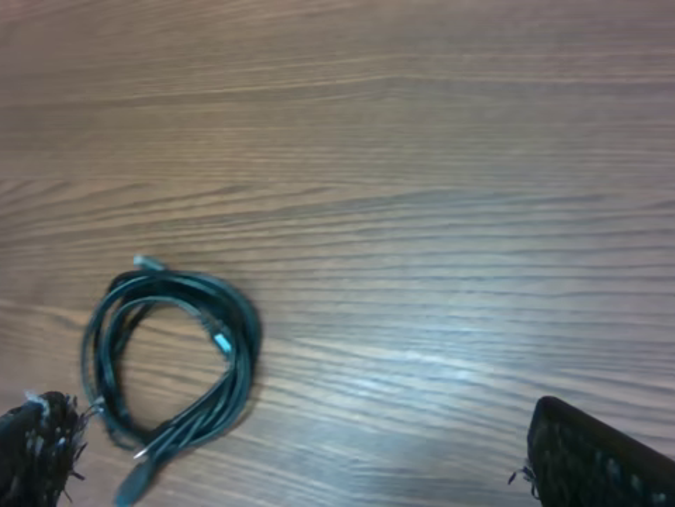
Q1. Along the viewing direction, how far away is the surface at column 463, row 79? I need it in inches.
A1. 14.6 in.

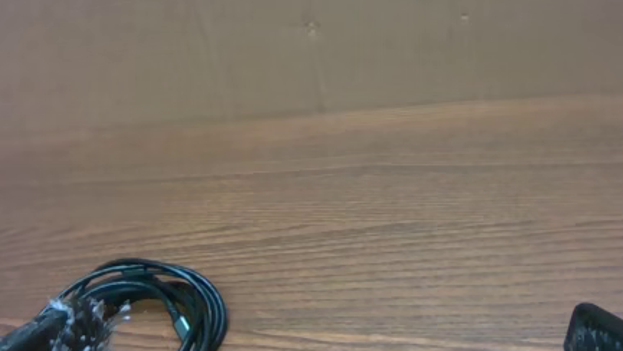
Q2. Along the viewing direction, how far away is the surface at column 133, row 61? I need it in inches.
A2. 26.9 in.

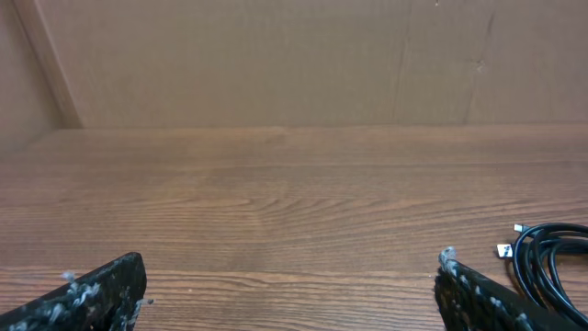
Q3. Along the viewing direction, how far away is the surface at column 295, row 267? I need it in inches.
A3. 12.0 in.

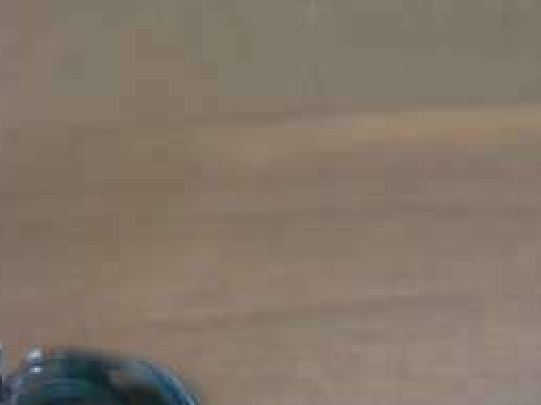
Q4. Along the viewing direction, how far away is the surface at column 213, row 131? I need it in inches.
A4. 27.0 in.

